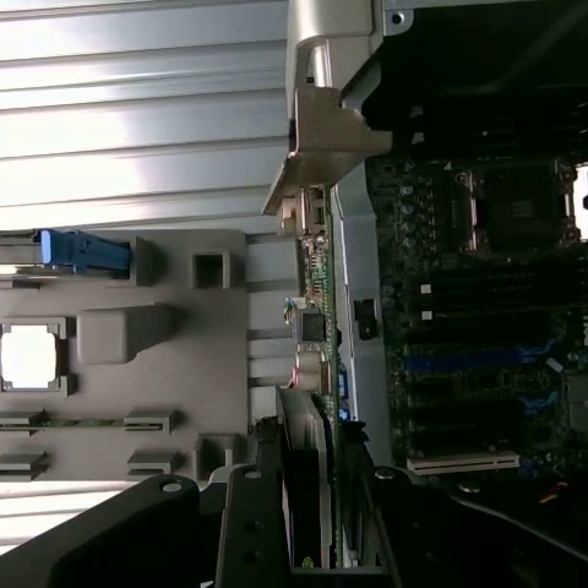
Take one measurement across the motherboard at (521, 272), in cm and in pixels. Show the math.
Real size ≈ 25.3 cm
Endpoints: (521, 158), (522, 475)
Apparent size = √((522 - 521)² + (475 - 158)²) = 317 px
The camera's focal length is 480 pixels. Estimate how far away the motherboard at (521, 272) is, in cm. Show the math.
Depth = focal length · real size / apparent size = 480 · 25.3 / 317 = 38.3 cm
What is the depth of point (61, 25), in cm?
39.7
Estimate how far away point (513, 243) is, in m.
0.380
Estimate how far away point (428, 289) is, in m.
0.366
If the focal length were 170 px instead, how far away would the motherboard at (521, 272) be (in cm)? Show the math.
Depth = focal length · real size / apparent size = 170 · 25.3 / 317 = 13.6 cm
